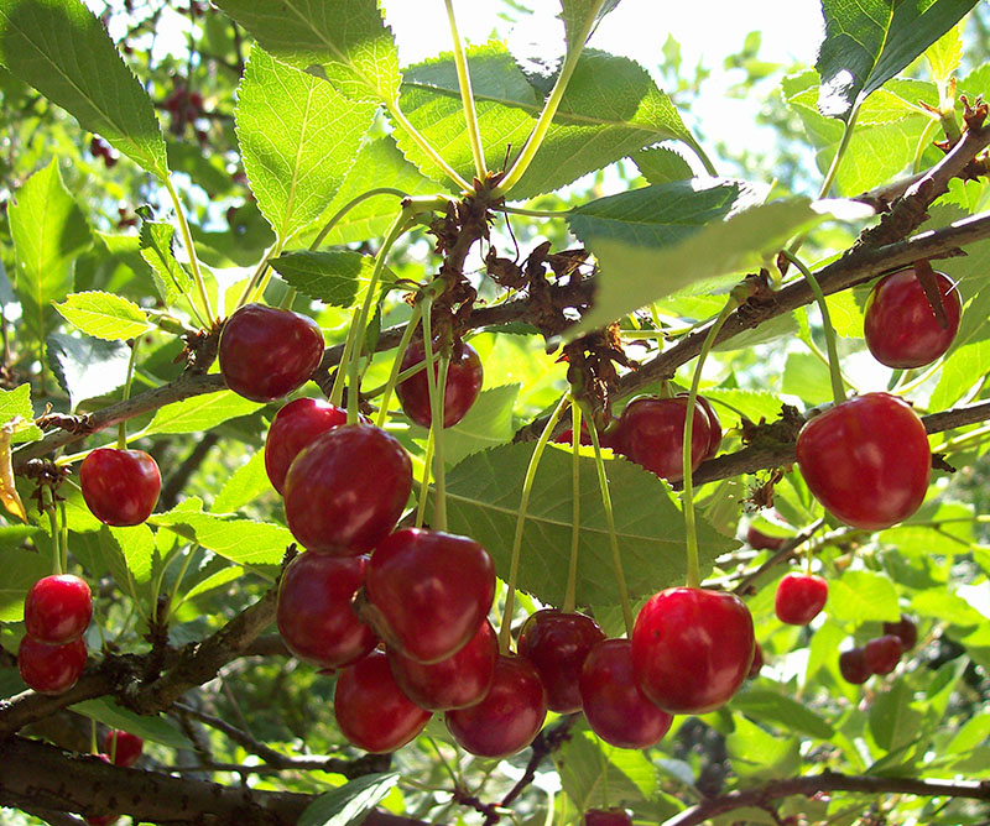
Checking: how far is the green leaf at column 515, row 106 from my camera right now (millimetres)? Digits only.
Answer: 260
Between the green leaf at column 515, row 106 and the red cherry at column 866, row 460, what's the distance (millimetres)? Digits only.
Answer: 101
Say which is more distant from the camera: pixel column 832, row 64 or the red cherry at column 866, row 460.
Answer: pixel column 832, row 64
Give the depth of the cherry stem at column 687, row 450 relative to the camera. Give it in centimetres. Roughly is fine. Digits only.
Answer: 22
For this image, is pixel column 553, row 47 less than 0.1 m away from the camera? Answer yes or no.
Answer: no
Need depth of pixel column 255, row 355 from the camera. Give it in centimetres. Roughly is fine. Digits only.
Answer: 24
